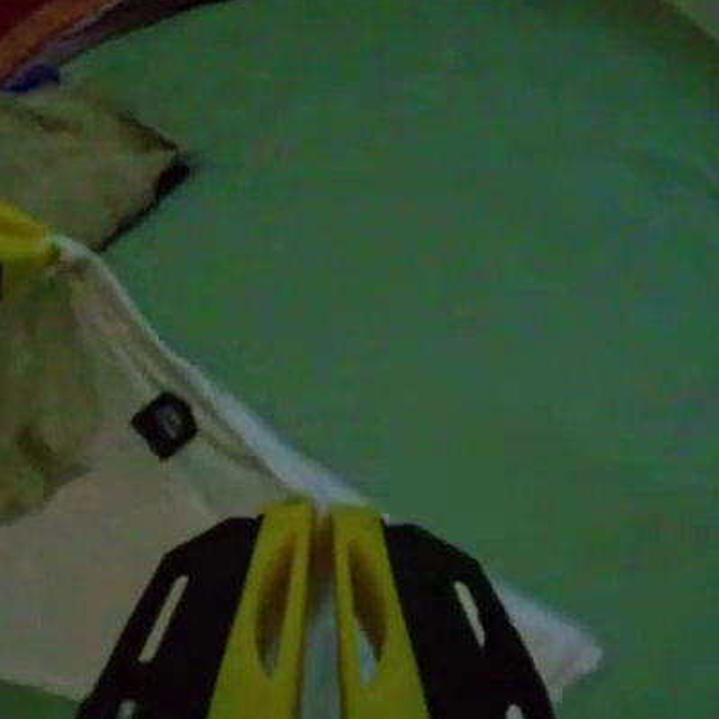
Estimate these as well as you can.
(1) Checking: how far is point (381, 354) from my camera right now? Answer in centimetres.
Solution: About 50.5cm.
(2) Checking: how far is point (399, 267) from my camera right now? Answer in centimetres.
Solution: About 56.6cm.
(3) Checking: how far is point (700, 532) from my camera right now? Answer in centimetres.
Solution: About 45.2cm.
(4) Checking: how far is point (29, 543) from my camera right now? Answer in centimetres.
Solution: About 39.6cm.
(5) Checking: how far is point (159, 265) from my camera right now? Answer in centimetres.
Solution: About 54.8cm.
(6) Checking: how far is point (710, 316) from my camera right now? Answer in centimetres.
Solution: About 61.7cm.
